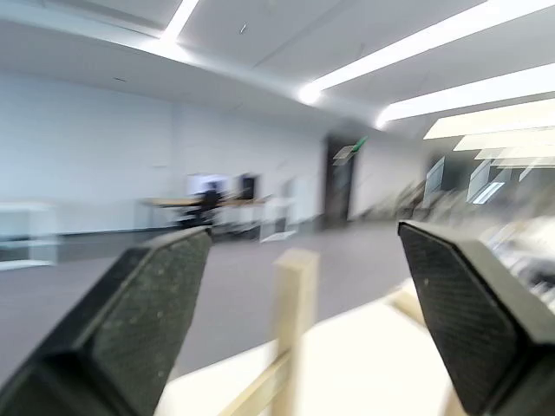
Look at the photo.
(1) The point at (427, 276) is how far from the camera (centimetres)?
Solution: 7.9 cm.
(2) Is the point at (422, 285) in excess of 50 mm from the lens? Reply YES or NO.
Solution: YES.
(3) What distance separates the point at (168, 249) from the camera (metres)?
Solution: 0.070 m.
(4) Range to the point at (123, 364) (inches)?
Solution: 2.1 in.
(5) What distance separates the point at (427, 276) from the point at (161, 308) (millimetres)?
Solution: 75 mm.
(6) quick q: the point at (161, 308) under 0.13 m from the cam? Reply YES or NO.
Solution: YES.
